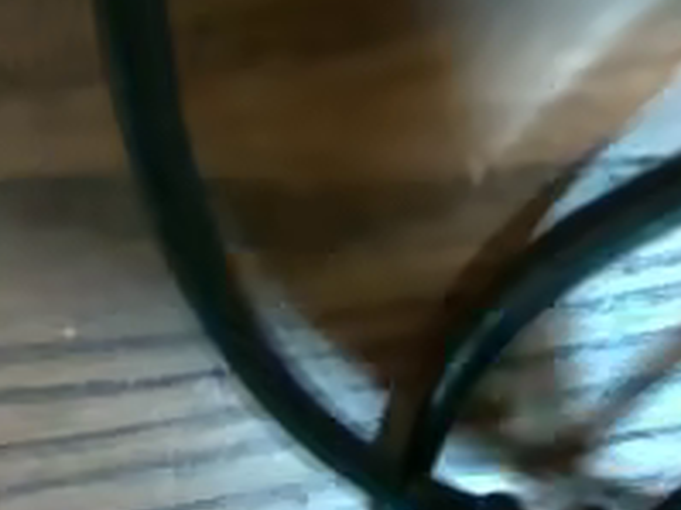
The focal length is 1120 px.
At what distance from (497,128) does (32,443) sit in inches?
1.91

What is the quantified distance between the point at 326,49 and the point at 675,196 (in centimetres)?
2.9

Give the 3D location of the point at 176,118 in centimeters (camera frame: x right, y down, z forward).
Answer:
(-1.1, -1.0, 8.3)

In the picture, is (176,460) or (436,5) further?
(176,460)

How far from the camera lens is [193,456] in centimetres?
10.3

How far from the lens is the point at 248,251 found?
9.0 centimetres

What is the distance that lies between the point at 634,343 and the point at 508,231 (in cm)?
1.7

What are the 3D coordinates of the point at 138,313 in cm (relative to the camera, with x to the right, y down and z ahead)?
(-1.5, 0.4, 9.4)

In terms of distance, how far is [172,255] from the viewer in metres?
0.090

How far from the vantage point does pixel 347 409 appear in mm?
100

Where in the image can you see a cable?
(436, 439)

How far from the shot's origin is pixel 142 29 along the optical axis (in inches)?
3.10

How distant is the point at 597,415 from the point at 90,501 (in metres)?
0.046

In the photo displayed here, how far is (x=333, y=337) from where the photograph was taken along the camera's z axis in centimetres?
9.5

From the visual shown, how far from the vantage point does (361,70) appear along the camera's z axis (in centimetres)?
8.1

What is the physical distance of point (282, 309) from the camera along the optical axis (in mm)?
93
